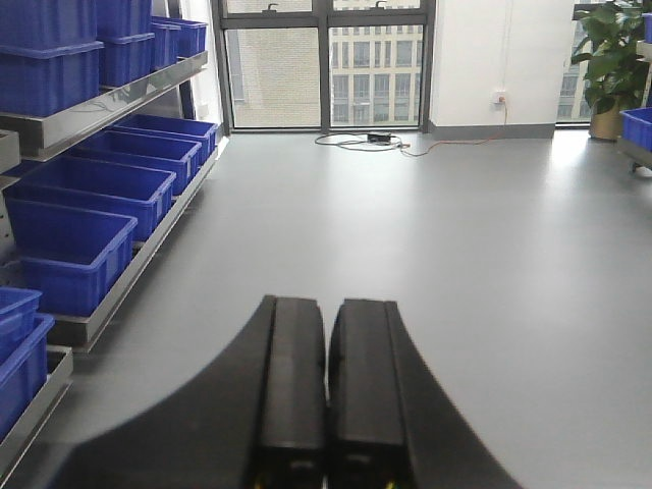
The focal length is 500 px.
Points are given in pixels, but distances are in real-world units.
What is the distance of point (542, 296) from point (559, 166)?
168.9 centimetres

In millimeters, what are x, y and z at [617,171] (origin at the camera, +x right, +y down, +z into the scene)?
(1785, -303, 3061)

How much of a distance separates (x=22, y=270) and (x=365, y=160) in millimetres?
2457

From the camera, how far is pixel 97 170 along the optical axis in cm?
206.6

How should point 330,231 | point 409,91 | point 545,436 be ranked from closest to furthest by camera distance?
point 545,436, point 330,231, point 409,91

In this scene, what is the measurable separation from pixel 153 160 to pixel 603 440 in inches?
74.20

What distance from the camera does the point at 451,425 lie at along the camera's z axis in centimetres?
8.9

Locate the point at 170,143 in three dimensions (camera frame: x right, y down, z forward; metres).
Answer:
(-0.731, -0.391, 2.499)

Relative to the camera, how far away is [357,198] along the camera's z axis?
2.793 metres

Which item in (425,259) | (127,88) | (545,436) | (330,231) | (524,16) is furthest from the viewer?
(524,16)

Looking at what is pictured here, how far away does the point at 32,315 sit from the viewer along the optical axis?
3.513 ft

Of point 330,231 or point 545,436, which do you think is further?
point 330,231

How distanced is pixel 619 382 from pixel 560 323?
28.4cm

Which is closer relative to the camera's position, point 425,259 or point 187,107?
point 425,259

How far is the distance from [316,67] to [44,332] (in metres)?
3.424

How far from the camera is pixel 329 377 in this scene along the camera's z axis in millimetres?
105

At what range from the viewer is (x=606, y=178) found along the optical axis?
2.950 meters

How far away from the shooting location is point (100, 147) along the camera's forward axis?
2.416 m

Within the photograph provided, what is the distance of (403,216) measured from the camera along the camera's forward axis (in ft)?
8.273

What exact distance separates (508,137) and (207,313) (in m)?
2.989

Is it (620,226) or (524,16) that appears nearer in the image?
(620,226)

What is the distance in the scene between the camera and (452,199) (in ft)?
8.973

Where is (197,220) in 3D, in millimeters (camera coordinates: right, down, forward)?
(-615, -9, 2556)
